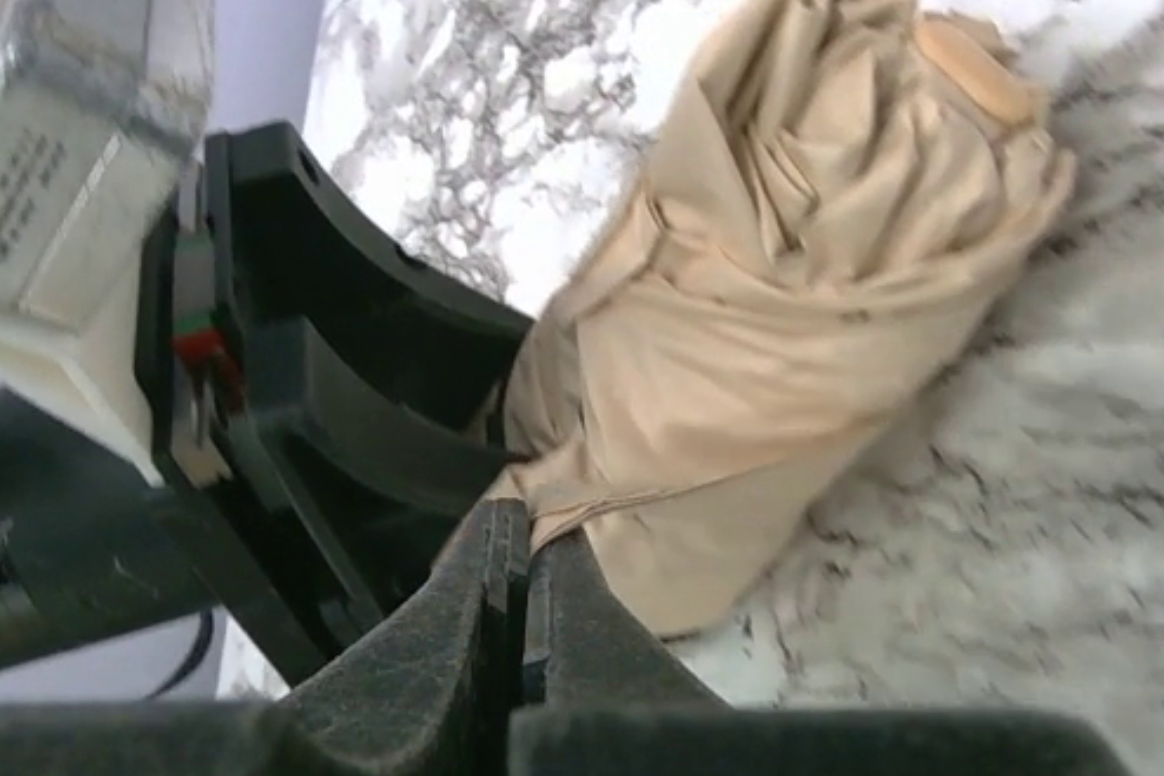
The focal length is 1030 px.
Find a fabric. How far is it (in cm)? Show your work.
Position in the image: (797, 270)
Opposite edges: (631, 187), (916, 398)
Size in the image = √((916 − 631)² + (398 − 187)²) = 355 px
Real size ≈ 6.2 cm
Depth = focal length × real size / size in the image = 1030 × 6.2 / 355 = 18.0 cm
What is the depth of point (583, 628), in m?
0.094
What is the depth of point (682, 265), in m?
0.177
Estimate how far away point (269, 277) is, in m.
0.203
